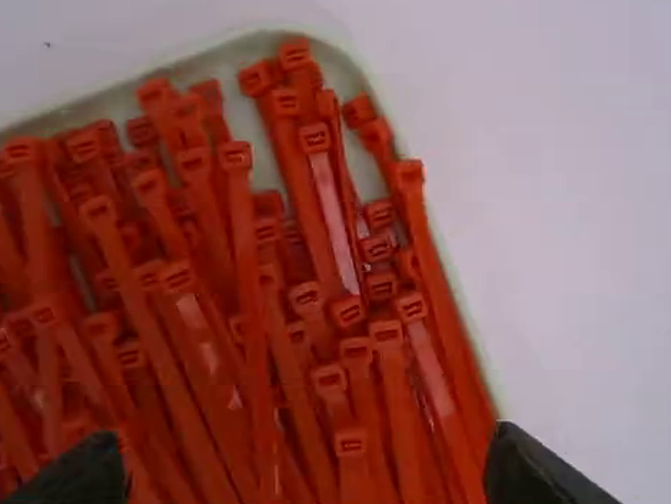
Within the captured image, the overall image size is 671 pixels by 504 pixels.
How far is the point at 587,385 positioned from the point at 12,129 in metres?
0.198

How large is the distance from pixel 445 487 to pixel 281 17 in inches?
6.14

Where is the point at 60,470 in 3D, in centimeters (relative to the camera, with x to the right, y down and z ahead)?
(-3.7, 3.0, 7.3)

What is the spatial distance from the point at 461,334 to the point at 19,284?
0.429ft

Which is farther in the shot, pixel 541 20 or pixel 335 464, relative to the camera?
pixel 541 20

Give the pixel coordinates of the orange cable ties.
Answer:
(192,335)

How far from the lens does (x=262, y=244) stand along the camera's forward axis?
16.2 centimetres

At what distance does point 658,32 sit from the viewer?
19.3cm

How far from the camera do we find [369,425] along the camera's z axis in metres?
0.161

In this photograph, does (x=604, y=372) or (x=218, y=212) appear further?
(x=604, y=372)

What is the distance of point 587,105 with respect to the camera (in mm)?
190

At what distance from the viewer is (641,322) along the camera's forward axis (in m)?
0.191

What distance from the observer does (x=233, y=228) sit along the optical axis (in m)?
0.157

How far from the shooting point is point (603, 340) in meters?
0.189

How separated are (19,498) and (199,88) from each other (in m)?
0.130

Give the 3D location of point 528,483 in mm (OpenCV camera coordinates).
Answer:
(26, 32, 78)

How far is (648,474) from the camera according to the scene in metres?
0.190
